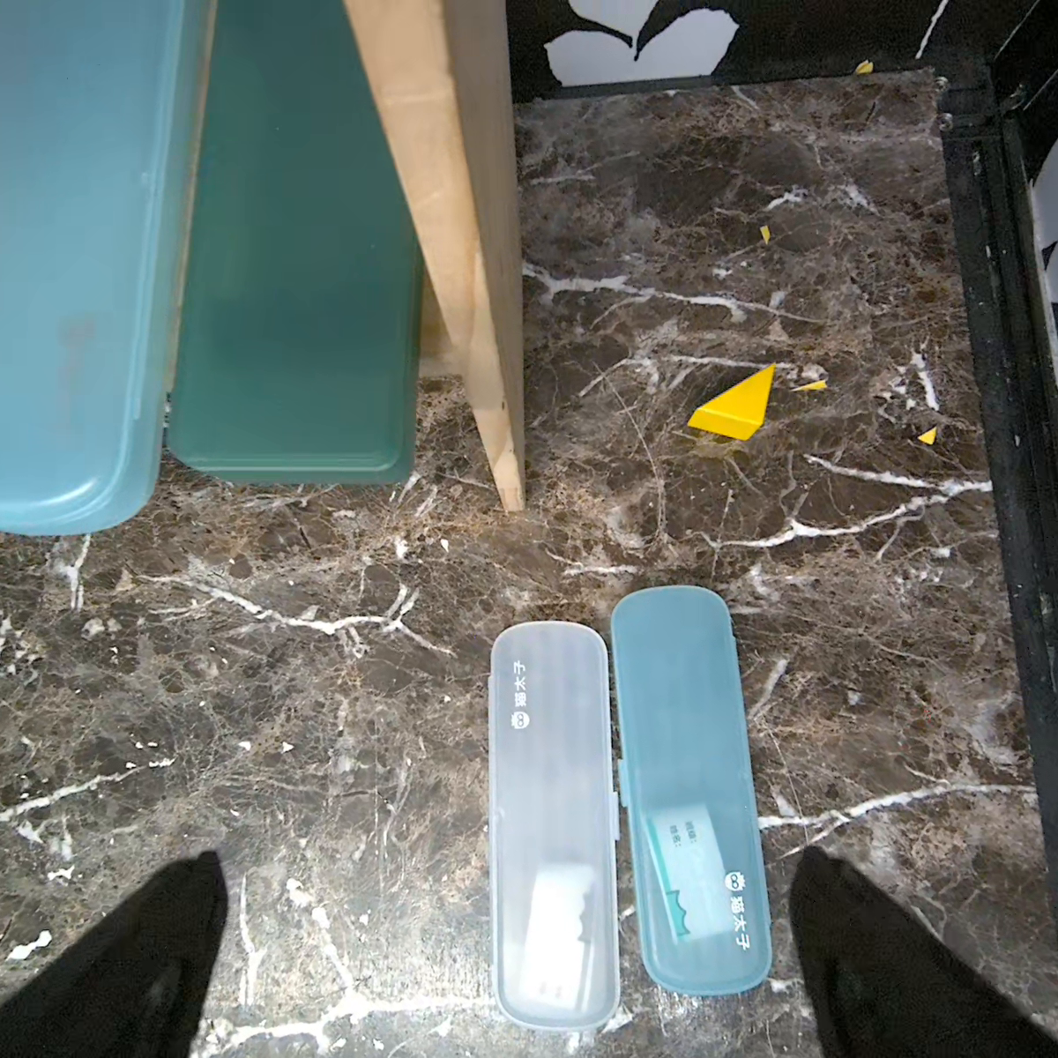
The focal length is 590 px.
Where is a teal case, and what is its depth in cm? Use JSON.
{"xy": [687, 784], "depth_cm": 35.5}
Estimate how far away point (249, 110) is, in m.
0.190
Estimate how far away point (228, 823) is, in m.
0.388
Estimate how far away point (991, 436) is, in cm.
40.6
